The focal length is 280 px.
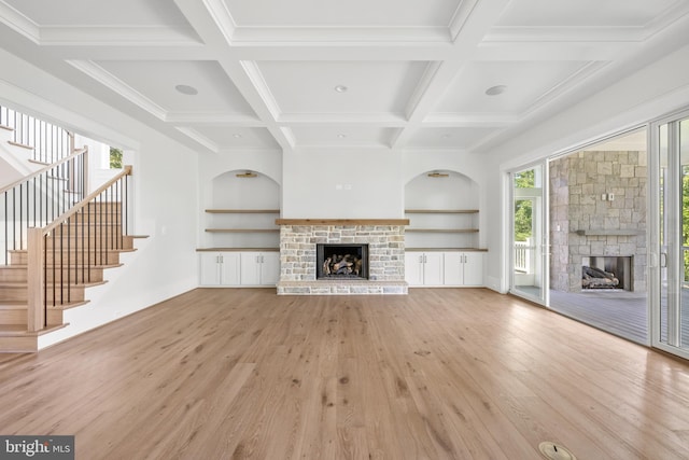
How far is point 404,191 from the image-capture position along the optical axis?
6.30 metres

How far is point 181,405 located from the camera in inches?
73.6

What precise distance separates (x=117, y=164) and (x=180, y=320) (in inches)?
210

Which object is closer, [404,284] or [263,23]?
[263,23]

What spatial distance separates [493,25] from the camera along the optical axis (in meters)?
2.29

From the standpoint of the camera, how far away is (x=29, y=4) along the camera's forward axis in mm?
2123

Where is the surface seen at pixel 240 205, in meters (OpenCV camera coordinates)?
(-2.33, -0.56, 6.33)

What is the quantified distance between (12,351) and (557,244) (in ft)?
26.7

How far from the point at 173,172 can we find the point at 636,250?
887cm

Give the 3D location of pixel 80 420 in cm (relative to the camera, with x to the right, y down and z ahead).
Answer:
(-161, 116, 172)

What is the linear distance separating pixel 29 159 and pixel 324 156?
4559mm

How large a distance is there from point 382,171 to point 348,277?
87.7 inches

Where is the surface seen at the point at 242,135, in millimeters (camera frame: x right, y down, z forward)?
(-1814, -1690, 5027)

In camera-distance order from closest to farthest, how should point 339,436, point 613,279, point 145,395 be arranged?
point 339,436
point 145,395
point 613,279

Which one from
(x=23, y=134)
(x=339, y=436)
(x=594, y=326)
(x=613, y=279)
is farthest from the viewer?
(x=613, y=279)

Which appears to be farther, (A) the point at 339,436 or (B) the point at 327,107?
(B) the point at 327,107

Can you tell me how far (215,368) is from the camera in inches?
93.1

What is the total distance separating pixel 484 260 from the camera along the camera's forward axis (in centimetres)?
578

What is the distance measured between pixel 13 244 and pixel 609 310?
8.66 metres

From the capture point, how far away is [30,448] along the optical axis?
5.03 ft

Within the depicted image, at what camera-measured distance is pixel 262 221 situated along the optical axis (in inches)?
247

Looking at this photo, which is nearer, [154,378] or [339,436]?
[339,436]

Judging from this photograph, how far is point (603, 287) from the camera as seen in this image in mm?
5578
